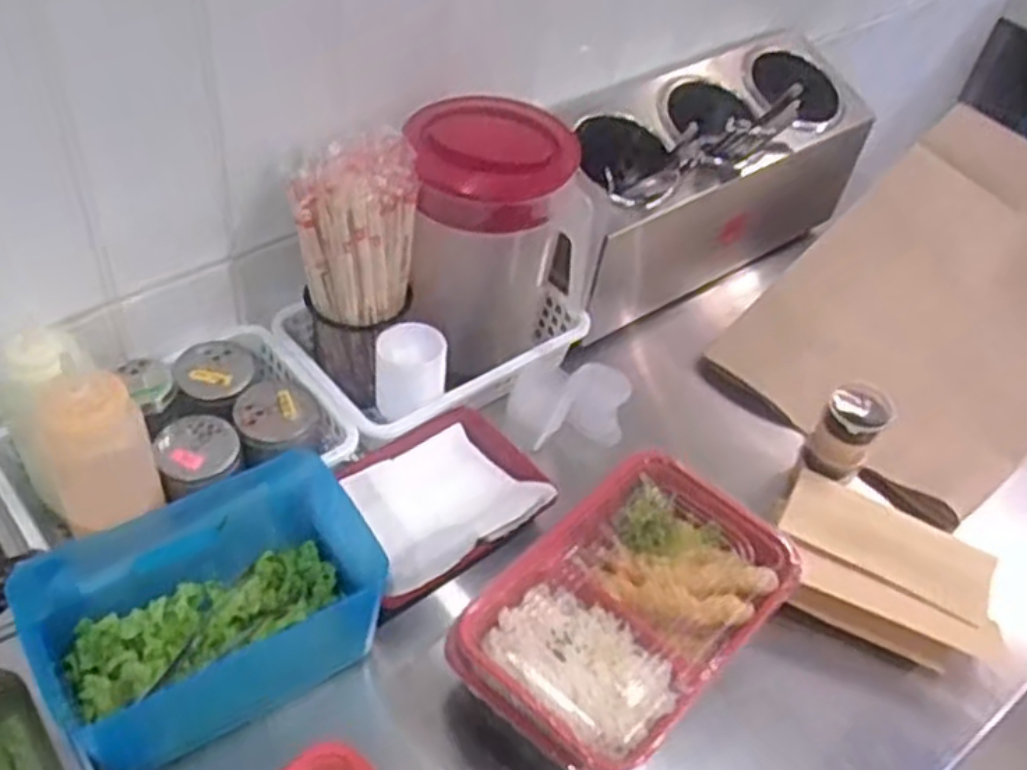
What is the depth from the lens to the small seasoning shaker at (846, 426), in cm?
74.4
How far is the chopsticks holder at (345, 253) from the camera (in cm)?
73.4
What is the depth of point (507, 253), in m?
0.705
